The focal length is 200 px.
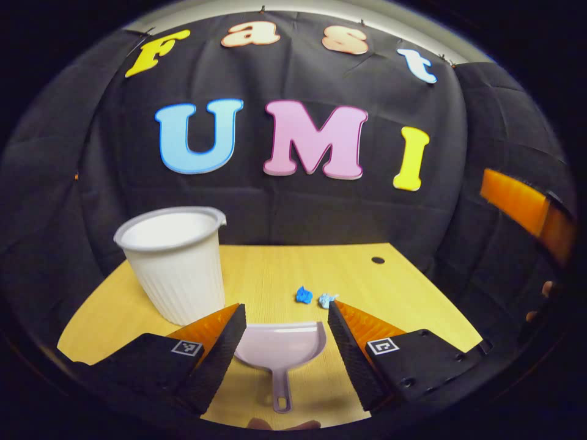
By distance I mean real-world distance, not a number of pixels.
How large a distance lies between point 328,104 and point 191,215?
0.532m

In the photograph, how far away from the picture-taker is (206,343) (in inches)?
2.90

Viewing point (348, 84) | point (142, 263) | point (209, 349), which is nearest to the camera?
point (209, 349)

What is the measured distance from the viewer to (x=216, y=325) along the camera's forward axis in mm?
97

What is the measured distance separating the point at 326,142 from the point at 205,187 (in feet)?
1.369

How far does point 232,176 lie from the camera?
0.577m

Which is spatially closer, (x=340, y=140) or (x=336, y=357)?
(x=336, y=357)

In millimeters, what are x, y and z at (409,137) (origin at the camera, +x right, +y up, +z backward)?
(417, 333, -547)

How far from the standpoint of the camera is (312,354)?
27.2cm

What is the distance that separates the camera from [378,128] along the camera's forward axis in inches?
21.14

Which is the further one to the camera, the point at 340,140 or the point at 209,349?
the point at 340,140

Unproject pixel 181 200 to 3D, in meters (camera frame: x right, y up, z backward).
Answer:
(-0.378, 0.079, -0.582)

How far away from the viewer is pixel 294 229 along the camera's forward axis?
2.179ft

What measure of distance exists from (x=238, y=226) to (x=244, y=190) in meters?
0.141

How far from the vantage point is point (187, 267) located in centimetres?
26.4

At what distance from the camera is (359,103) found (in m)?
0.507

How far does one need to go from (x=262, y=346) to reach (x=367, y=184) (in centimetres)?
60.1

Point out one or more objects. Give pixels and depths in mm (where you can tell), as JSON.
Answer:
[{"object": "wooden desk", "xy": [412, 305]}, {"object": "pale lilac dustpan", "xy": [280, 345], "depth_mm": 296}, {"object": "white ribbed garbage bin", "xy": [176, 263]}]
